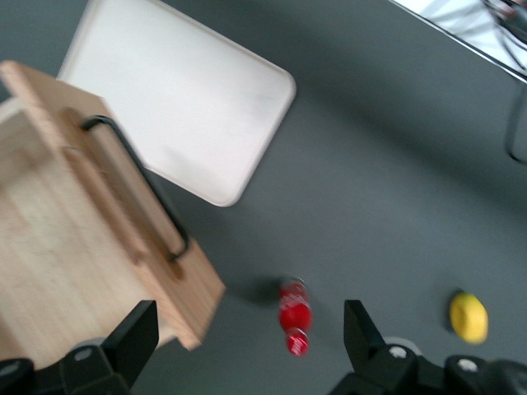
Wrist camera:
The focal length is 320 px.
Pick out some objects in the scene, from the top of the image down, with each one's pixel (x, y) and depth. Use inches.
1. white tray: [200, 109]; 22.4 in
2. wooden drawer box: [86, 239]; 15.6 in
3. red bottle: [295, 313]; 18.8 in
4. yellow lemon: [468, 318]; 22.0 in

